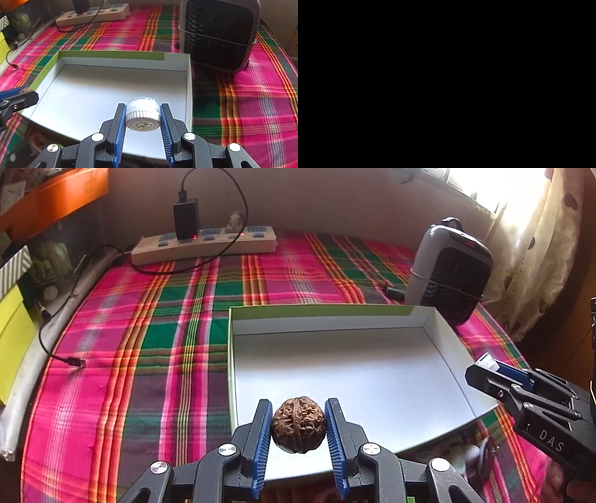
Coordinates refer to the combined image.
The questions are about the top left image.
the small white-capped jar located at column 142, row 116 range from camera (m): 0.098
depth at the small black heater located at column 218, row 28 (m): 0.175
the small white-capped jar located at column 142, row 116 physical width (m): 0.024
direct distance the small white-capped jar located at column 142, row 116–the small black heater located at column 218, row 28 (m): 0.154
